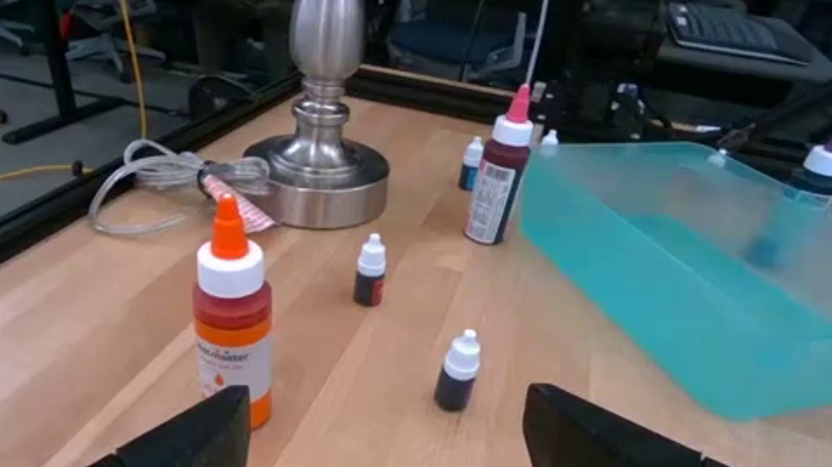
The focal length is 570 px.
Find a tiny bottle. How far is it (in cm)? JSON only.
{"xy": [374, 253], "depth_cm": 35.8}
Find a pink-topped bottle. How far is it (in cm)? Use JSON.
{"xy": [504, 159], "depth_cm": 41.2}
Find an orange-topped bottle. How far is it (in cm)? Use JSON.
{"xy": [229, 290], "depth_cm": 23.3}
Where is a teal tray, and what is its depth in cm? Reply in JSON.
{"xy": [742, 276], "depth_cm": 47.1}
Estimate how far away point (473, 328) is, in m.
0.369
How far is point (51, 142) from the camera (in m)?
2.804
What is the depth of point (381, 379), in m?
0.324
